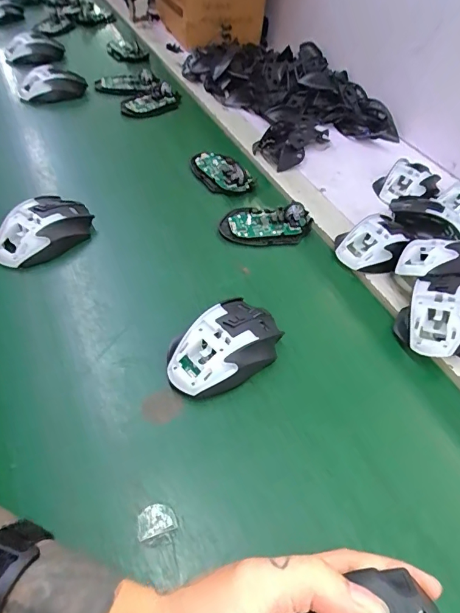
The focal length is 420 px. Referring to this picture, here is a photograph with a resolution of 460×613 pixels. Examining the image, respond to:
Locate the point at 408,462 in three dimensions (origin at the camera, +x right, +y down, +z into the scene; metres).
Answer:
(0.154, 0.134, 0.360)

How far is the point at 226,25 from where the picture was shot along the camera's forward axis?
3.001 ft

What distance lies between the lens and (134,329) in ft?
1.337

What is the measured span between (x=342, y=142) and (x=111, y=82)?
0.460 m

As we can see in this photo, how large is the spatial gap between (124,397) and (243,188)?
0.345 meters

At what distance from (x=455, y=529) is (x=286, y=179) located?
48.1cm

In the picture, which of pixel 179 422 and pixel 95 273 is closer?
pixel 179 422

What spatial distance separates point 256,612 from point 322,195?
534mm

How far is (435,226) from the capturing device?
53.1cm

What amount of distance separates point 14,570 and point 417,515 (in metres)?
0.283

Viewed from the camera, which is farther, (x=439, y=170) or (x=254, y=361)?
(x=439, y=170)

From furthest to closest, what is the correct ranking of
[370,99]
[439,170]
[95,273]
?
1. [370,99]
2. [439,170]
3. [95,273]

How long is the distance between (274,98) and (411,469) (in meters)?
0.647

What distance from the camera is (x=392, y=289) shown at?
0.478 metres

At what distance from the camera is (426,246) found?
0.463 meters

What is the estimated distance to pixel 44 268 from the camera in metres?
0.463

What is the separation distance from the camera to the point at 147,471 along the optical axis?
1.136 feet

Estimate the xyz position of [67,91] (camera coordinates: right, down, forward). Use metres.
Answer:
(-0.276, -0.366, 0.712)

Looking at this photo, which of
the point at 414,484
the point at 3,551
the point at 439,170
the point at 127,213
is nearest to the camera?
the point at 3,551

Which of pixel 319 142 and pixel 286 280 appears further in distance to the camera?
pixel 319 142

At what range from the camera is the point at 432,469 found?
35.8cm

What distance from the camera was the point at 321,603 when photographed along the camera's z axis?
17.7 cm

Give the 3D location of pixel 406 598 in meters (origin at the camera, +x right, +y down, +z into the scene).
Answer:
(0.082, 0.136, 0.195)
